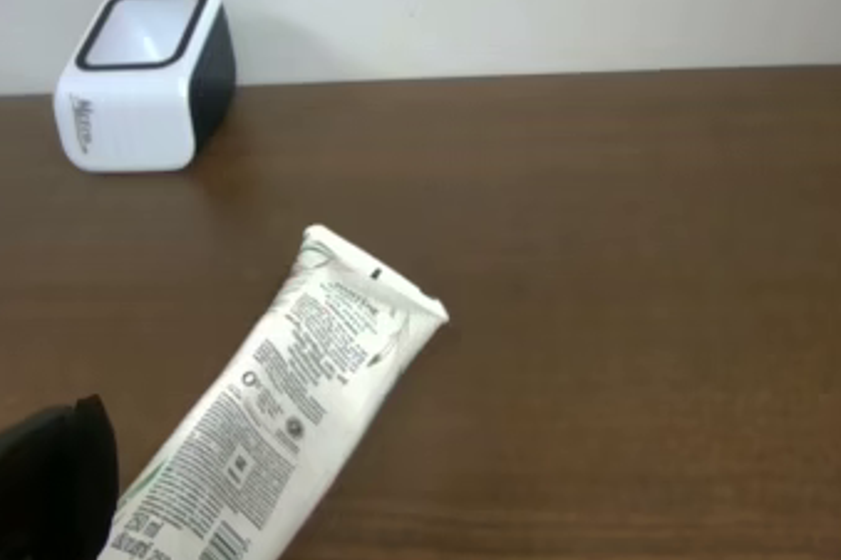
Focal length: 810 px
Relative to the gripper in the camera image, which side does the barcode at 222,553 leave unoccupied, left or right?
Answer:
right
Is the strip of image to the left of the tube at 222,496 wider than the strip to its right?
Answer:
no
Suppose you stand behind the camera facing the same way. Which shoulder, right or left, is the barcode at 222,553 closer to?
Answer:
left
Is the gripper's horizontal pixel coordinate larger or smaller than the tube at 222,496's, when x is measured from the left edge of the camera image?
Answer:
larger
